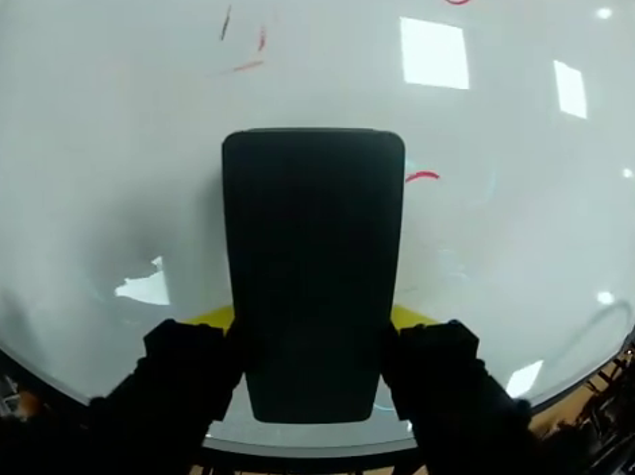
Judging by the image, how wide do you think the black eraser at <314, 270> is in inches?

1.9 in.

